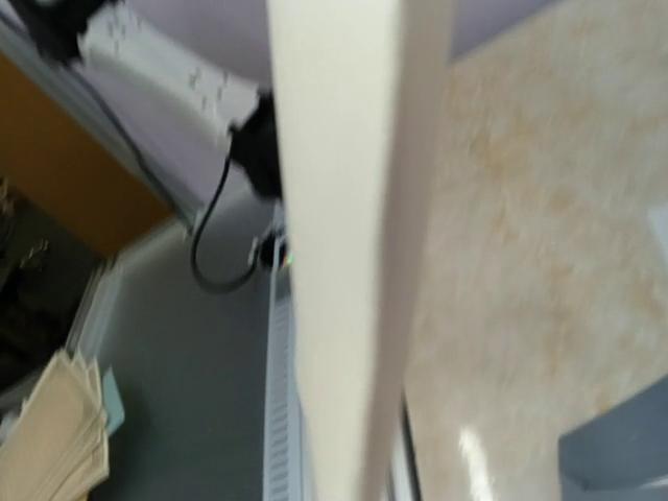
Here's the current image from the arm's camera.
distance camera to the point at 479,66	61.8cm
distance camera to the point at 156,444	52.5cm
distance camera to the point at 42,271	389.2cm
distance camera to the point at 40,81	66.0cm
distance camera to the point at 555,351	33.4cm
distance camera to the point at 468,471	31.9cm
